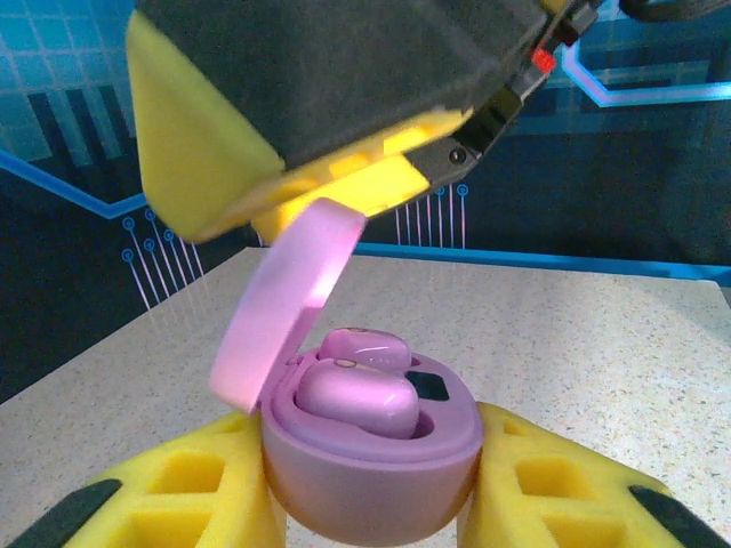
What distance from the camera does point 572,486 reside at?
0.210 ft

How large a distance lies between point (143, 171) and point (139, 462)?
53 millimetres

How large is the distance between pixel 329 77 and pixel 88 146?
59.5 cm

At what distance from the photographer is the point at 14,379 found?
1.592ft

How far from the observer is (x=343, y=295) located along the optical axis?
1.981 ft

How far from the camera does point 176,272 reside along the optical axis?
0.677 meters

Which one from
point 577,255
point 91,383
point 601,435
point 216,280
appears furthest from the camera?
point 216,280

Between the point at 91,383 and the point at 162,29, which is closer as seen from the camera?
the point at 162,29

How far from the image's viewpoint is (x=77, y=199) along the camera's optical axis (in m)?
0.534

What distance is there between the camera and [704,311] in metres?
0.472

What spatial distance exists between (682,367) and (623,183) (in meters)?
0.272

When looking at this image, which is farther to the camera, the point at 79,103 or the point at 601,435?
the point at 79,103

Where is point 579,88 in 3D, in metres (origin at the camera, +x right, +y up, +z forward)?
(0.267, 0.231, 0.549)

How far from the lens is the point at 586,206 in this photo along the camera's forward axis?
0.606m

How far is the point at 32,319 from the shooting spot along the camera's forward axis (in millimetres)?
498

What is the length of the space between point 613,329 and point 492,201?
26.6 cm

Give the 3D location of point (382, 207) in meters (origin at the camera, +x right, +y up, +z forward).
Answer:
(0.006, 0.023, 0.157)

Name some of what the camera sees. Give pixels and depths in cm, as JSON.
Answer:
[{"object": "open pink case", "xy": [366, 462], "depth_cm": 6.0}]
